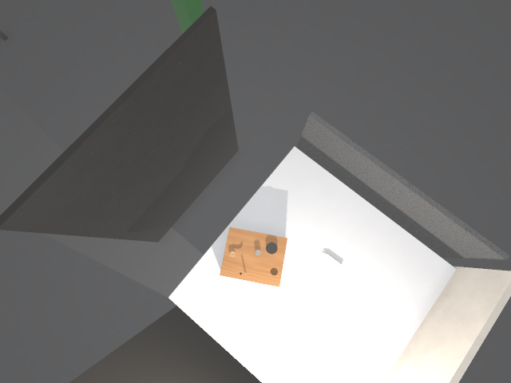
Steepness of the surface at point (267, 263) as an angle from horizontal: 0°
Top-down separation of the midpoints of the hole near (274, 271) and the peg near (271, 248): 3 in
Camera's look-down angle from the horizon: 78°
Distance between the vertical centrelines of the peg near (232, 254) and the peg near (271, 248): 6 in
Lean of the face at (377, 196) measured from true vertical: 0°
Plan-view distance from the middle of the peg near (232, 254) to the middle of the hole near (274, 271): 6 in
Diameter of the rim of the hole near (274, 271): 1 in
